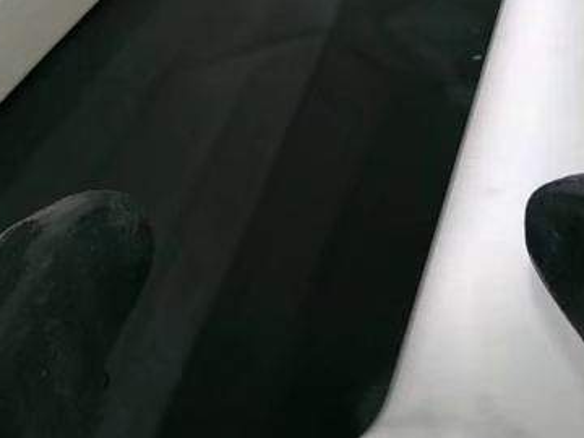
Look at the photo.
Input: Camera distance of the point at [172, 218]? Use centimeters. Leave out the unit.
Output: 19.9
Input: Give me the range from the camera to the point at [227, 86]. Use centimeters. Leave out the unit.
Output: 24.8
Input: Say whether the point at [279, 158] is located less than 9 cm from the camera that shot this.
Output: no
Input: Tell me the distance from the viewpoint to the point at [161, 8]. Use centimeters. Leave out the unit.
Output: 31.3
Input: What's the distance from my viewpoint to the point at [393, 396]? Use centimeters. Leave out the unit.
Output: 11.9
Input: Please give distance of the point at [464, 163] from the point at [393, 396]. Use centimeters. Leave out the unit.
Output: 6.8
